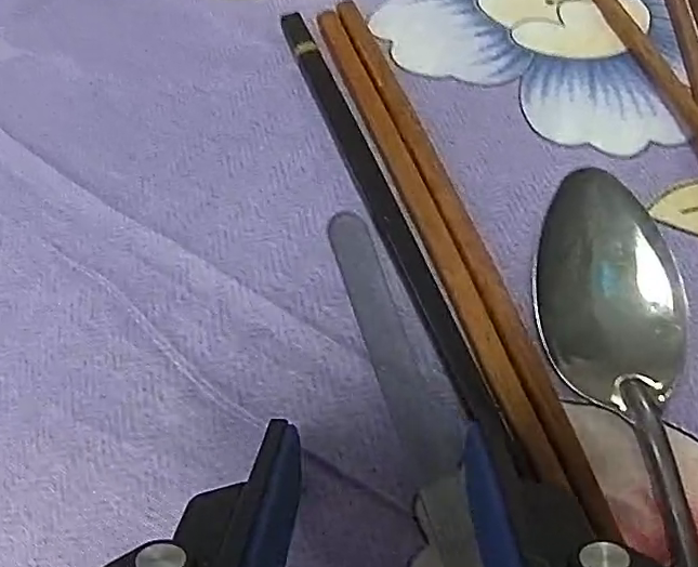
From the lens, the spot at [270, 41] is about twenty-one centimetres away.
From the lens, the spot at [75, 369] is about fifteen centimetres away.
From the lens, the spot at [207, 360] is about fourteen centimetres away.
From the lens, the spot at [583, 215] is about fourteen centimetres away.
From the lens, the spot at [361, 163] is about seventeen centimetres away.
